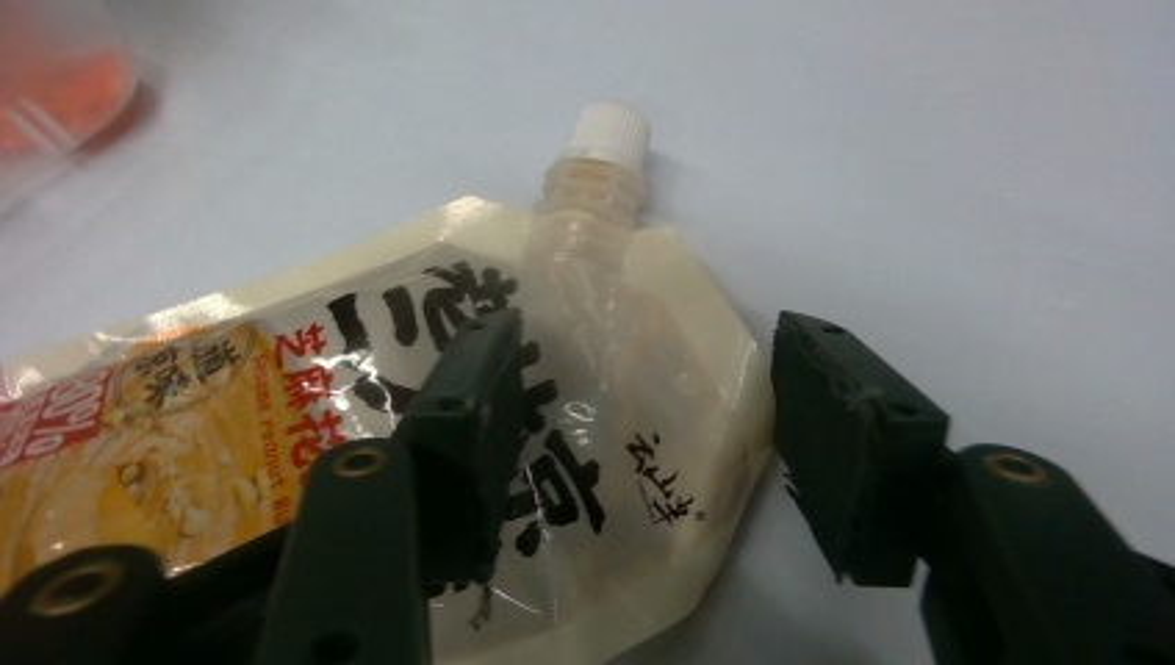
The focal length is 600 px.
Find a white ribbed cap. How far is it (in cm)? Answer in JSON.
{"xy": [611, 137], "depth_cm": 12.2}
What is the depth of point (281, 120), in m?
0.161
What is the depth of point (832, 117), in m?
0.146
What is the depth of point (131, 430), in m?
0.099
